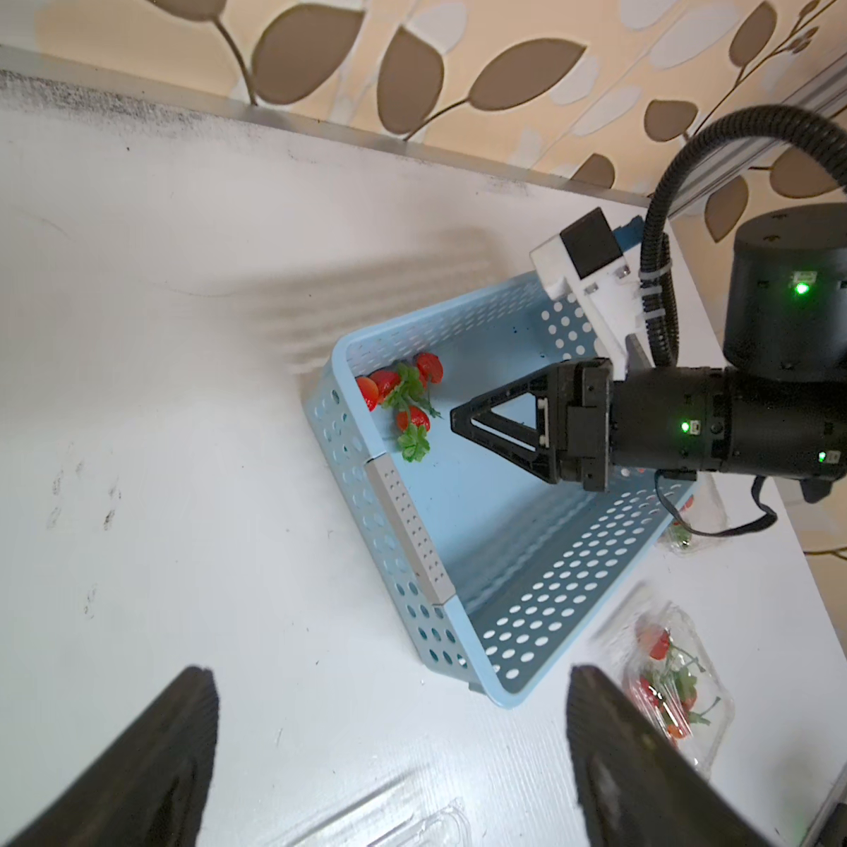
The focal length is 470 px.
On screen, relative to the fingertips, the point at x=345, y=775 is lower.
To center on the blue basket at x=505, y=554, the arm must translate right.
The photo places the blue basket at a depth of 37.7 centimeters.
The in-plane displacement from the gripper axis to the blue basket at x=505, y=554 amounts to 9.0 centimeters right and 17.2 centimeters down.
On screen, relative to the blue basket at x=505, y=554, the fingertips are lower.
